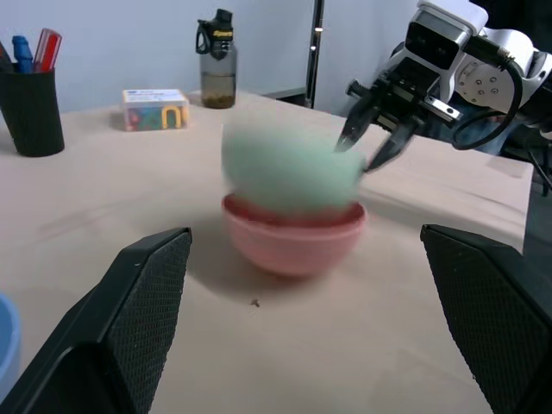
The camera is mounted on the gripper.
What's the camera's distance to the spot at x=260, y=299?
28.6 cm
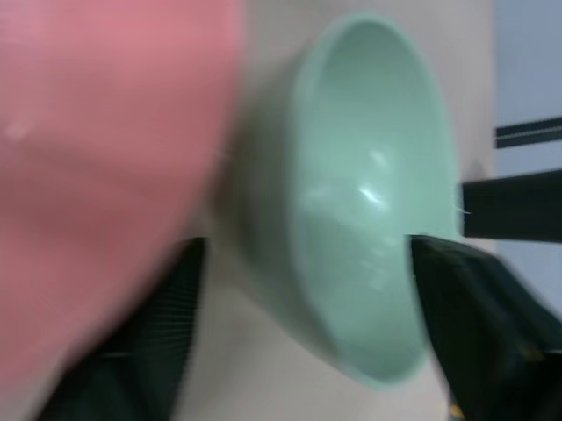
What's the camera's distance to the spot at x=424, y=310?
8.9 cm
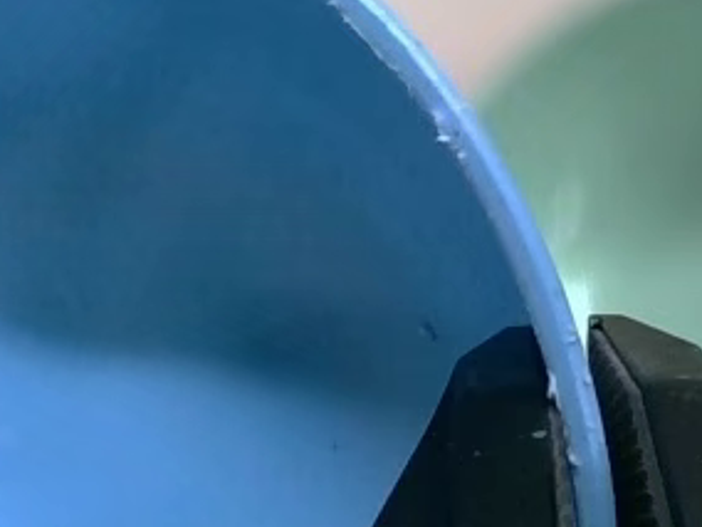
What's the camera's distance to the spot at x=179, y=288?
13.3 cm
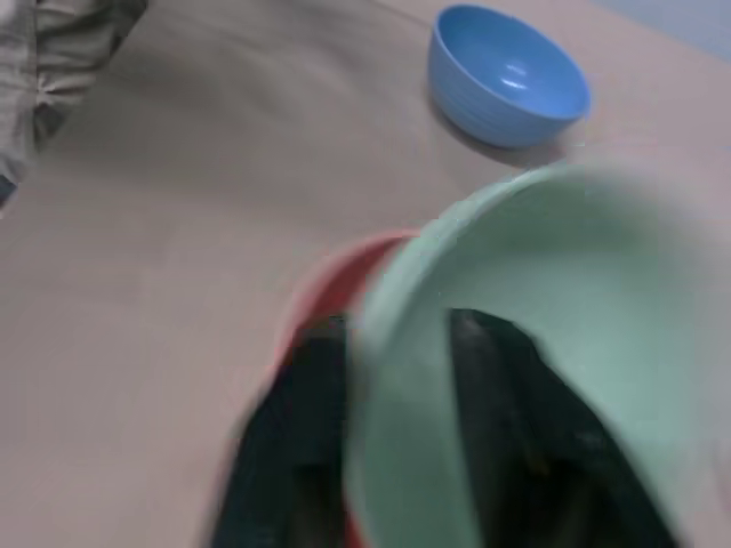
What's the camera's distance to the spot at x=272, y=225?
25.1 cm
